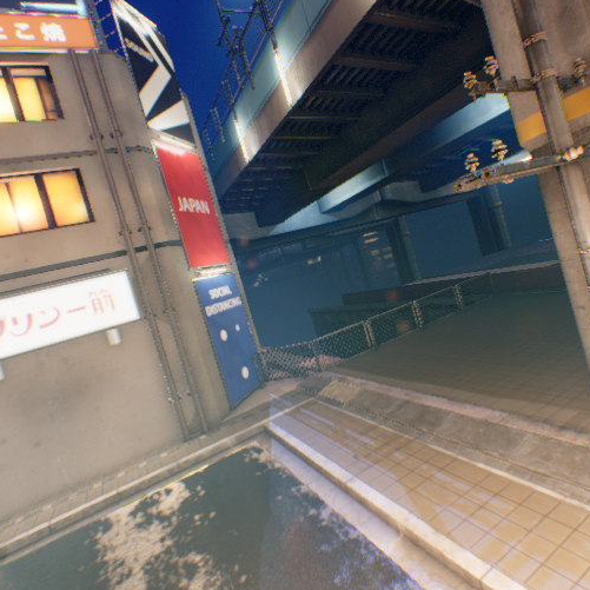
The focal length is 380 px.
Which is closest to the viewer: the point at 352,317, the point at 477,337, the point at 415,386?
the point at 415,386

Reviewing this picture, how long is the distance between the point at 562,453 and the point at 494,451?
0.99m

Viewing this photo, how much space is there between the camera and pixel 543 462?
548cm

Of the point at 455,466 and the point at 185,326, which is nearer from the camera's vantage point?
the point at 455,466

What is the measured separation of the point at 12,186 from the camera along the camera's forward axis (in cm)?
1068

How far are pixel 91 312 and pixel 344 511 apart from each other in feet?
27.0

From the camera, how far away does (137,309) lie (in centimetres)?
1101

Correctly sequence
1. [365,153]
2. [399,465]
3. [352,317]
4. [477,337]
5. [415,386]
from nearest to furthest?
1. [399,465]
2. [415,386]
3. [477,337]
4. [365,153]
5. [352,317]

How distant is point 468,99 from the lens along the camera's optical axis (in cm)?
1225

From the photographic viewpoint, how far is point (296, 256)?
73.8 metres

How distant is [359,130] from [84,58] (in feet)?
32.0

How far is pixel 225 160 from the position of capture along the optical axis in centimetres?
2001

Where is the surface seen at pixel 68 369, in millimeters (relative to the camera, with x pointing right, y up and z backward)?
(-6015, -1943, -10482)

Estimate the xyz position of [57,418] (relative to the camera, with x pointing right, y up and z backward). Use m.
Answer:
(-6.19, -3.19, -10.32)

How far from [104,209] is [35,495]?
764 cm

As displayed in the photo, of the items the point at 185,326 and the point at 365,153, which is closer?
the point at 185,326

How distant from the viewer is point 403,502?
228 inches

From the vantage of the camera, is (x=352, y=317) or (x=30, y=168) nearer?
(x=30, y=168)

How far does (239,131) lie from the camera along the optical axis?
17197 millimetres

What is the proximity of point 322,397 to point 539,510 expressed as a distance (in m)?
6.89

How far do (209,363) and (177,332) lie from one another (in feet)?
4.98

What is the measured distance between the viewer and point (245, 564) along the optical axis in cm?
589

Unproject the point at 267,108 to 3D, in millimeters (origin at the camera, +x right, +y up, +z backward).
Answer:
(-1025, 7256, -14348)
